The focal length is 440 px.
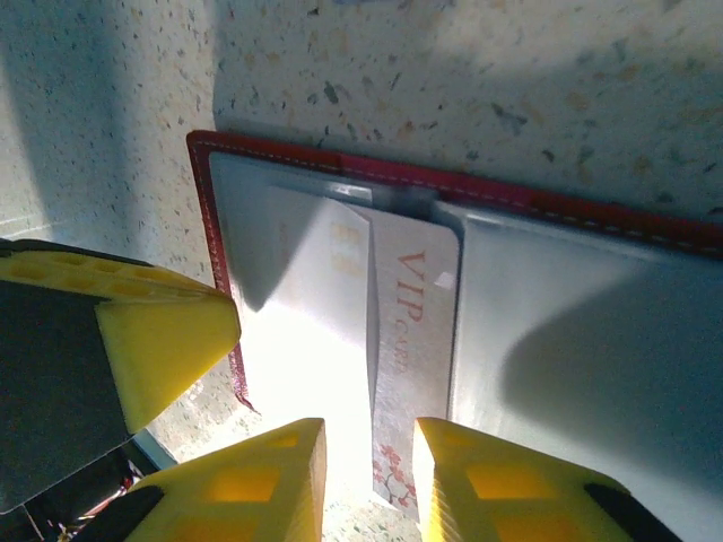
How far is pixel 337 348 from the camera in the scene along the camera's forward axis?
12.0 centimetres

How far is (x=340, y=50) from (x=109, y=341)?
0.084 metres

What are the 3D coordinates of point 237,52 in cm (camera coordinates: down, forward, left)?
(-5.6, 11.0, 3.1)

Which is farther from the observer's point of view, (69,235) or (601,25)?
(69,235)

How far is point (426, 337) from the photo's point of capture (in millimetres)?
96

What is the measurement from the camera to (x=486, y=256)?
8.0 cm

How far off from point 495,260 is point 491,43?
0.036 m

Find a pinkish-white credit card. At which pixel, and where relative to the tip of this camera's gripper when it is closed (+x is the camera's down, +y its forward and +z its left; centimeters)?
(415, 340), offset (-2.0, 0.6, -1.0)

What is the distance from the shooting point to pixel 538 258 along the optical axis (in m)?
0.075

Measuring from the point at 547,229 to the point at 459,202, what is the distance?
0.054ft

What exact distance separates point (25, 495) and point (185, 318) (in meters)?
0.055

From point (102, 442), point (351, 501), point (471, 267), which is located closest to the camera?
point (471, 267)

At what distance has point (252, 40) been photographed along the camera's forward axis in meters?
0.105

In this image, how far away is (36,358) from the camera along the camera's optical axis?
10.0 cm

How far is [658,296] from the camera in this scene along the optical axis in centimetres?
6.7

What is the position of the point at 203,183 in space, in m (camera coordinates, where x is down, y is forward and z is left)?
(-0.028, 0.136, 0.049)

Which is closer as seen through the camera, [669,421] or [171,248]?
[669,421]

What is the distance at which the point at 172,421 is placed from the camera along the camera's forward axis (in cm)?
27.9
